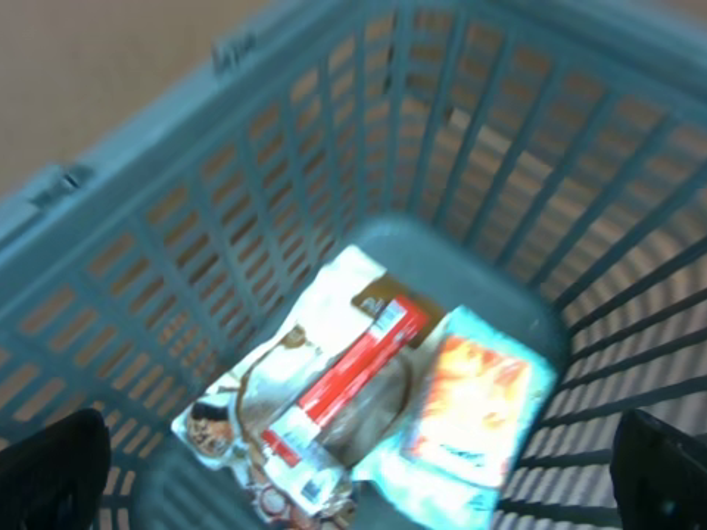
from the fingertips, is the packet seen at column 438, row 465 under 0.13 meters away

no

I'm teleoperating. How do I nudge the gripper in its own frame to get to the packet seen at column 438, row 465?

0.047 meters right; 0.143 meters down; 0.118 meters forward

